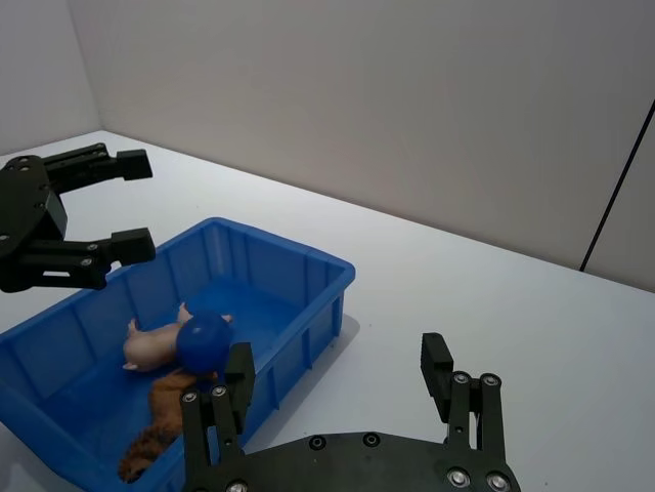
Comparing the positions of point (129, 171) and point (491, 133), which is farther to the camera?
point (491, 133)

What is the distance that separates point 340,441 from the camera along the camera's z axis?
0.381ft

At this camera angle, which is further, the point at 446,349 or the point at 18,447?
the point at 18,447

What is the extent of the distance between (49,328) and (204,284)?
0.15m

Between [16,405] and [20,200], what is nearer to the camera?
[20,200]

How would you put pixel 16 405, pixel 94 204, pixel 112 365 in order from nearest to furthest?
pixel 16 405 → pixel 112 365 → pixel 94 204

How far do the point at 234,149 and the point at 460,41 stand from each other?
0.40 m

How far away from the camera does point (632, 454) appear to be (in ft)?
0.96

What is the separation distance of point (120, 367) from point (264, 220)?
0.28 metres

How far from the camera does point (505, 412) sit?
12.62 inches

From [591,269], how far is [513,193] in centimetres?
12.8

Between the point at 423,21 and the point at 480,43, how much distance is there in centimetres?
7.0

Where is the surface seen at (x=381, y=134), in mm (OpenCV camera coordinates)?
(75, -150, 540)

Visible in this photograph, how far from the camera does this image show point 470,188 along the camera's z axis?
0.51m

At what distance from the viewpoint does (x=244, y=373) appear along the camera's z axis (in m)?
0.16

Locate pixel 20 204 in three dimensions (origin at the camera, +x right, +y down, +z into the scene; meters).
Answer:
(-0.162, -0.022, 0.213)

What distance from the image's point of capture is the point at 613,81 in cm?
38.4

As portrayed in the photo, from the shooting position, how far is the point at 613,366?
36.0 cm

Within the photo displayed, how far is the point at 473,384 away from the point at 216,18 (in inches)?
24.63

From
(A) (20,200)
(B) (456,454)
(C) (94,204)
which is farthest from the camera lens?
(C) (94,204)

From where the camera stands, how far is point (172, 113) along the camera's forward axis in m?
0.74

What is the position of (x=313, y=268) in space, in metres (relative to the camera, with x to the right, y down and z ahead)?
(-0.011, 0.020, 0.380)

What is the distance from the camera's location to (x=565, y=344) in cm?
38.1
